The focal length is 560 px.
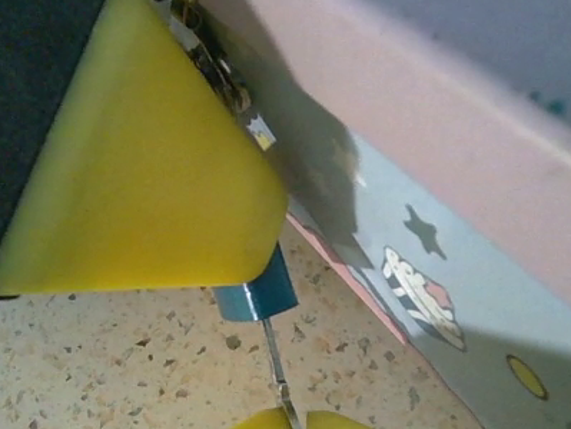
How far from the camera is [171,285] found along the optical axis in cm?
7.0

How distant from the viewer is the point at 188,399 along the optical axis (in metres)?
0.125

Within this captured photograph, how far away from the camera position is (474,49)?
1.62 inches

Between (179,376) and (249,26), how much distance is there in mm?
88

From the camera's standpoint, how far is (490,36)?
0.041m

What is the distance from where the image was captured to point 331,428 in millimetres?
83

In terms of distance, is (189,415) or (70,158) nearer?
(70,158)

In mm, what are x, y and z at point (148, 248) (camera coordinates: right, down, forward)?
(-16, 4, 65)

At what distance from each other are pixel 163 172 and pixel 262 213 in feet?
0.059

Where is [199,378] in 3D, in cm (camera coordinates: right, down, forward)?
(-2.0, 3.7, 12.7)

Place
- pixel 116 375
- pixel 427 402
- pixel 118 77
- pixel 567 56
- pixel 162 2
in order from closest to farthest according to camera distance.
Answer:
pixel 567 56 < pixel 118 77 < pixel 162 2 < pixel 427 402 < pixel 116 375

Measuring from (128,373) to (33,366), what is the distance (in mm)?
27

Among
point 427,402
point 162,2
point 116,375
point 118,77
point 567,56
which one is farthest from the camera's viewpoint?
point 116,375

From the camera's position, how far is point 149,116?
62mm

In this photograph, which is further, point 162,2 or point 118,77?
point 162,2

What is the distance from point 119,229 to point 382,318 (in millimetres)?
74

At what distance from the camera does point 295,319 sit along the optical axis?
12.8 cm

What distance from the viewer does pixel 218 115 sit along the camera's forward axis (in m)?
0.070

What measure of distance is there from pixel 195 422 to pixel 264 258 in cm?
5.9

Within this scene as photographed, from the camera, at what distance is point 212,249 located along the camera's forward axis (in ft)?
0.238

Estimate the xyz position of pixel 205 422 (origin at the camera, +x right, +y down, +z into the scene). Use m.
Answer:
(-0.018, 0.046, 0.121)

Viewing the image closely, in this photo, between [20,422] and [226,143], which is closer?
[226,143]
